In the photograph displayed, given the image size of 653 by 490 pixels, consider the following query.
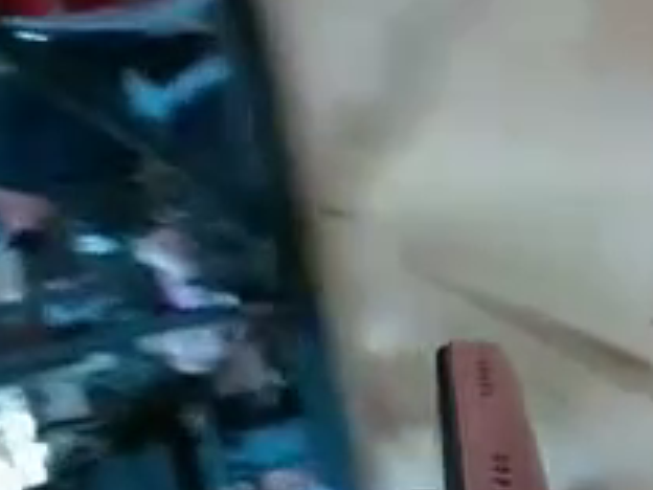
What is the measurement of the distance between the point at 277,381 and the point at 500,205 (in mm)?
360

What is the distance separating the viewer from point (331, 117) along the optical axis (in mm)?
496

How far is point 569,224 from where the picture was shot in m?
0.253

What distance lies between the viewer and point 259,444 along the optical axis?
2.068 feet

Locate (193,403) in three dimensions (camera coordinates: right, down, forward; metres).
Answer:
(-0.079, 0.096, 0.613)

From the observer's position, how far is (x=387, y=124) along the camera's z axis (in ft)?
1.302

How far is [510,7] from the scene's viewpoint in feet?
0.857

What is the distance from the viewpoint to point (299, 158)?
600 mm

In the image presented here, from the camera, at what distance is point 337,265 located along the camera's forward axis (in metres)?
0.563

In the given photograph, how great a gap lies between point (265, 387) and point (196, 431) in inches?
2.04

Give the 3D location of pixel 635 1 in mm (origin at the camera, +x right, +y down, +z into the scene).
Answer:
(60, -47, 200)

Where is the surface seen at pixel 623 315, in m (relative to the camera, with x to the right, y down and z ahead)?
(0.069, 0.017, 0.232)

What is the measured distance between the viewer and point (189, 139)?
2.073 feet

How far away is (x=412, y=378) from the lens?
44.9 cm
